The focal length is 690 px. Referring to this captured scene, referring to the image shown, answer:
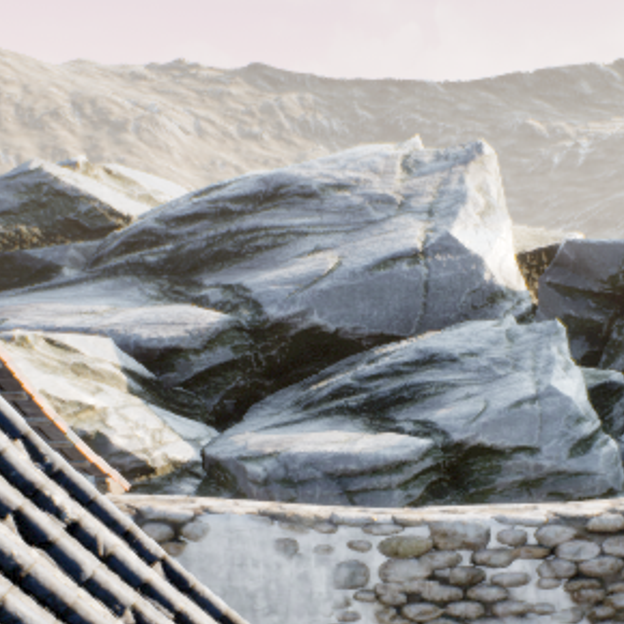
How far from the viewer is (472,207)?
56.4ft

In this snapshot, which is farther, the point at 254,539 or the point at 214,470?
the point at 214,470

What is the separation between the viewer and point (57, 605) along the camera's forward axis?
255cm

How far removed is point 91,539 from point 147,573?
28 cm

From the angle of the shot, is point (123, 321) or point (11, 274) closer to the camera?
point (123, 321)

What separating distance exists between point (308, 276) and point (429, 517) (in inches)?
398

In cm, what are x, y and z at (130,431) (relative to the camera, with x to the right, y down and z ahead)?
(-304, 210, 1208)

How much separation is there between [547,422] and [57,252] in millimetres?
17341

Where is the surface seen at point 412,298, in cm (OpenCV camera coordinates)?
(219, -24, 1491)

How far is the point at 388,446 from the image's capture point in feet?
31.6

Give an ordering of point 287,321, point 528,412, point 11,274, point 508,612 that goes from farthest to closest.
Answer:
point 11,274 → point 287,321 → point 528,412 → point 508,612

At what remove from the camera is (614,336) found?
16328mm

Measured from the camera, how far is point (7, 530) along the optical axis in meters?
2.69

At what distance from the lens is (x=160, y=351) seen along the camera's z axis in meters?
14.0

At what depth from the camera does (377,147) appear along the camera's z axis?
22788 millimetres

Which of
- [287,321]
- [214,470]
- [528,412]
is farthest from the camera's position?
[287,321]

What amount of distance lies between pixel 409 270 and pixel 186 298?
611cm

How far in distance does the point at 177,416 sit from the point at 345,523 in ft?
25.4

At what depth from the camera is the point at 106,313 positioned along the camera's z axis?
16535 millimetres

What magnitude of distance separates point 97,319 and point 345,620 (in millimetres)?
11121

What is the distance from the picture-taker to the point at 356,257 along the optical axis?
630 inches

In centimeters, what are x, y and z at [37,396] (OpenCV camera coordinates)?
(-203, 68, 549)
